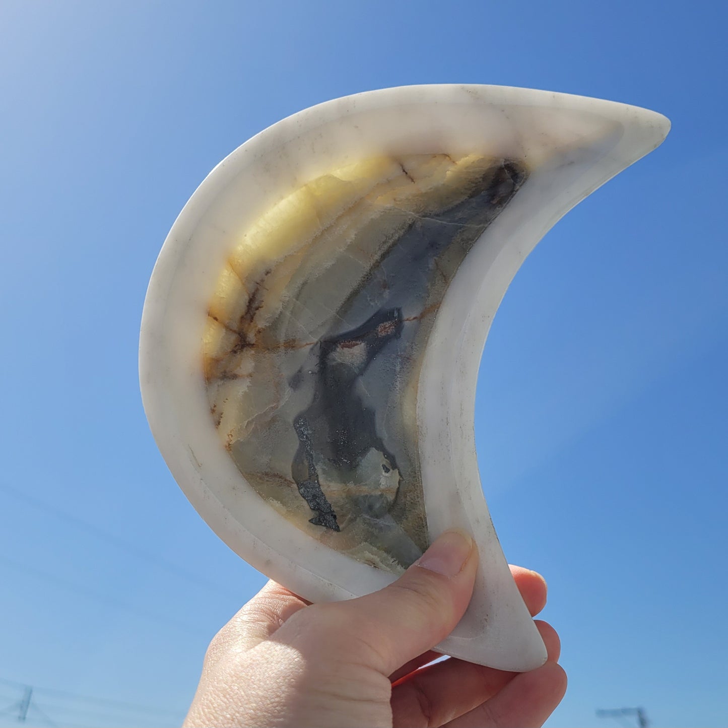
Tell me the distance from the viewpoint to the polished stone dish. Use centimetres.
23.8 cm
is the surface at x=243, y=453 closer than 56 cm to the camera
Return a boolean.
true
How far away does the surface at x=335, y=190 sit from the point where this was shot? Use centimetres.
22.5 cm
Range to the surface at x=632, y=149? Use centimetres.
21.7 cm
